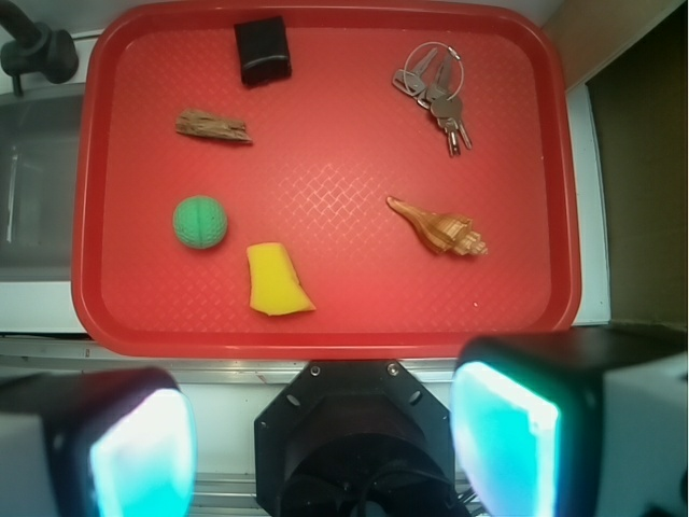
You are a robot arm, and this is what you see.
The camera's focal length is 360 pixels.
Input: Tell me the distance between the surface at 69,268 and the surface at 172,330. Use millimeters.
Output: 104mm
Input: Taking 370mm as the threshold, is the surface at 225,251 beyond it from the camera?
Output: no
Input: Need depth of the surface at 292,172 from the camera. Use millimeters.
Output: 291mm
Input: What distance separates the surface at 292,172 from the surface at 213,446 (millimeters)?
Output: 230mm
